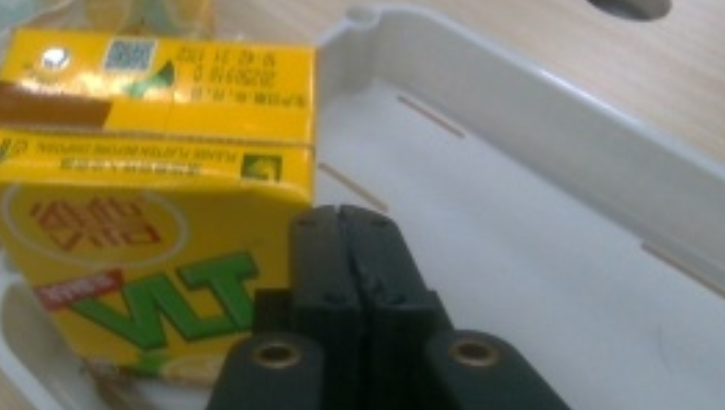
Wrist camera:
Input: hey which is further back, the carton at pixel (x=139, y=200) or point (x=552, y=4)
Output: My answer is point (x=552, y=4).
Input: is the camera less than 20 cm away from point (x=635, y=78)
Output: Nope
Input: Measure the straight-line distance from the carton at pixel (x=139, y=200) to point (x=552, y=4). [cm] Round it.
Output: I get 30 cm.
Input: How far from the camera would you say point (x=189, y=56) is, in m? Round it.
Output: I'd estimate 0.12 m.
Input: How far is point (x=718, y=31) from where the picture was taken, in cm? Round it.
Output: About 35 cm from the camera.
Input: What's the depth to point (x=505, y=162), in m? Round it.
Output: Depth: 0.26 m.
